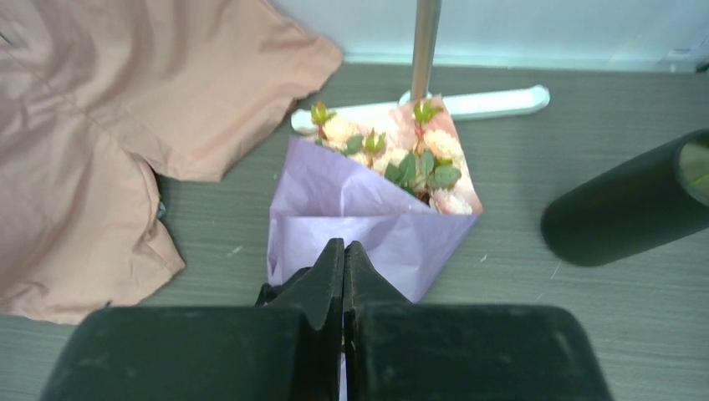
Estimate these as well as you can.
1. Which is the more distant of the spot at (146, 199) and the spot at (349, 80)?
The spot at (349, 80).
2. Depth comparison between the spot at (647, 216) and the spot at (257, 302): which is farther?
The spot at (257, 302).
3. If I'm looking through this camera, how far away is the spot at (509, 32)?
Approx. 0.527 m.
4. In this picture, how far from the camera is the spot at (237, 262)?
Approx. 0.504 m.
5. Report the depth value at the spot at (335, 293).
Approx. 0.089 m.
